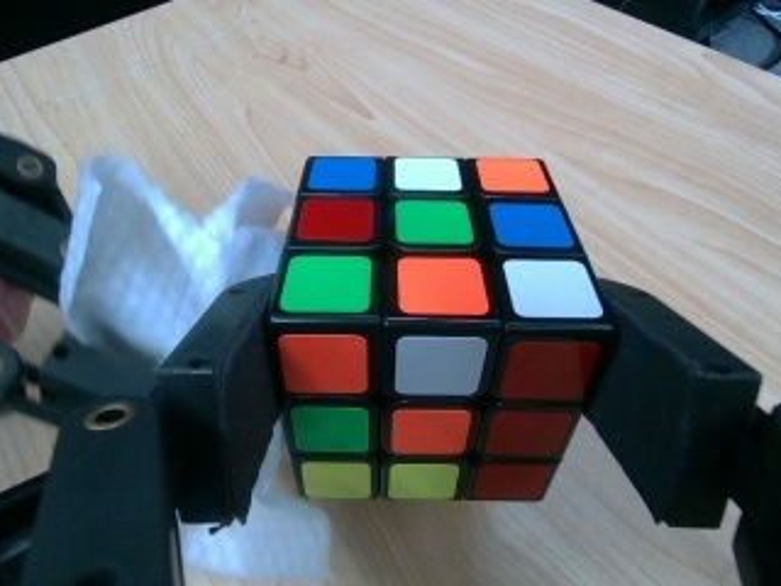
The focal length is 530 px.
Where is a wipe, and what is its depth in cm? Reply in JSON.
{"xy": [154, 257], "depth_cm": 10.5}
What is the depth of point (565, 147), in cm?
27.4
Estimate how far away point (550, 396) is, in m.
0.08
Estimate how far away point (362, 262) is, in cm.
8.4
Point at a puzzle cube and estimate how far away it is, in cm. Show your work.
Position in the image: (435, 321)
Edges: (264, 328), (613, 328)
Size in the image = 613 - 264 = 349 px
Actual size ≈ 5.0 cm
Distance = focal length × actual size / size in the image = 530 × 5.0 / 349 = 7.6 cm
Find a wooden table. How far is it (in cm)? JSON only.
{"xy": [718, 159], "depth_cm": 26.0}
